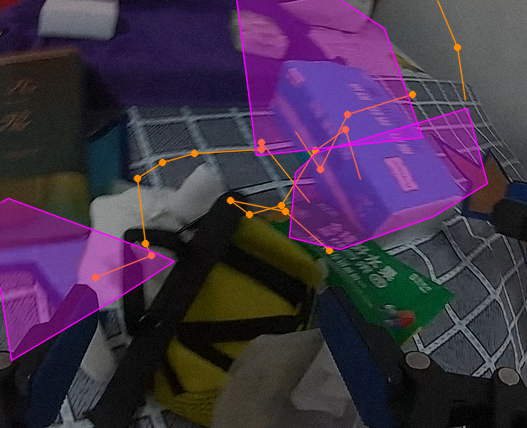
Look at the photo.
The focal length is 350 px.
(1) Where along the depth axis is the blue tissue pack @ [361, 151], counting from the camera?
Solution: about 216 mm
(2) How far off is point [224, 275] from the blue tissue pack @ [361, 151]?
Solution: about 120 mm
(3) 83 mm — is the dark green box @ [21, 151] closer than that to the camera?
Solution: no
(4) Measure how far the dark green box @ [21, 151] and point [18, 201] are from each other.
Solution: about 25 mm
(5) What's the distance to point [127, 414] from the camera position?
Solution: about 123 mm
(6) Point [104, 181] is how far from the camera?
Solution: about 210 mm
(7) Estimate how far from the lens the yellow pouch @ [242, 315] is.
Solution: about 159 mm
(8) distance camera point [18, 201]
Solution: about 139 mm
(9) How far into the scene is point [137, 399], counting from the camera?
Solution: about 127 mm
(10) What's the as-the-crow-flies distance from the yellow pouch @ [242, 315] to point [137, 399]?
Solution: about 62 mm
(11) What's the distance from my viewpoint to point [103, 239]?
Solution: about 148 mm
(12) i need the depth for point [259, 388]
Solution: about 142 mm
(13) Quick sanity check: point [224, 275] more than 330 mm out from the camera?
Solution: no
